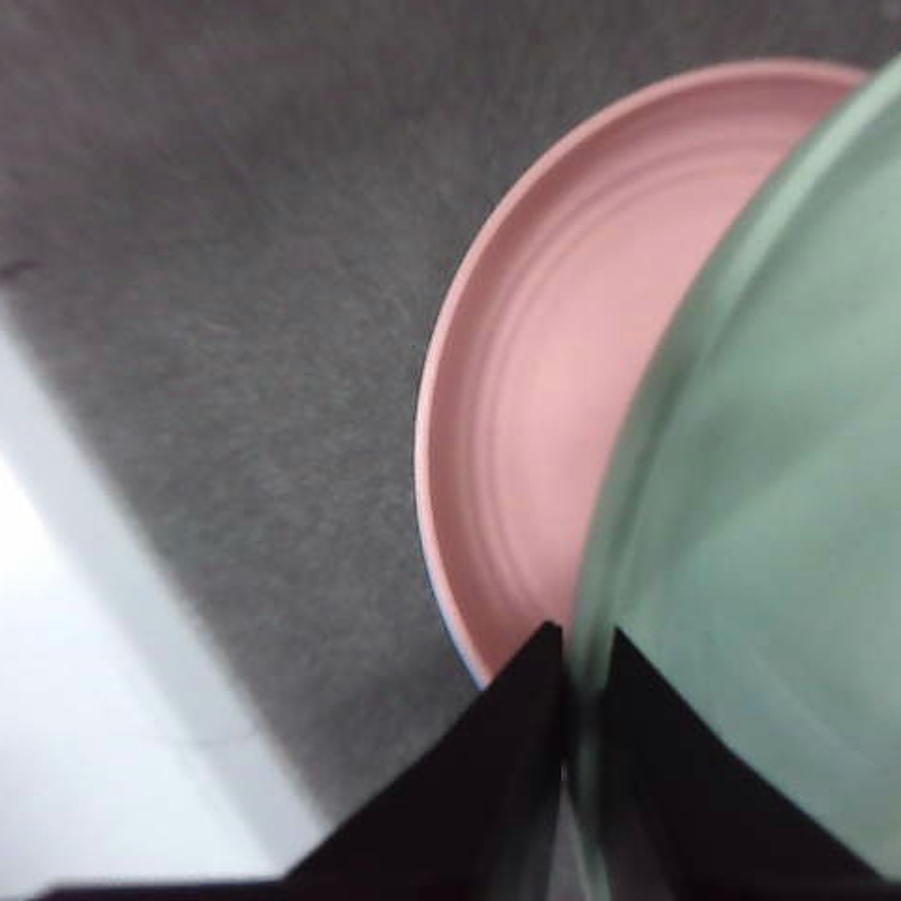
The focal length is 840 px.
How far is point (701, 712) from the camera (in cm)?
14.1
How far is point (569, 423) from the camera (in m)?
0.232
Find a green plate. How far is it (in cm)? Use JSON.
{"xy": [898, 509], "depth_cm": 15.8}
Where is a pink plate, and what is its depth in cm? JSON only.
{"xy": [560, 359], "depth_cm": 23.1}
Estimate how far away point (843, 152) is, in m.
0.113
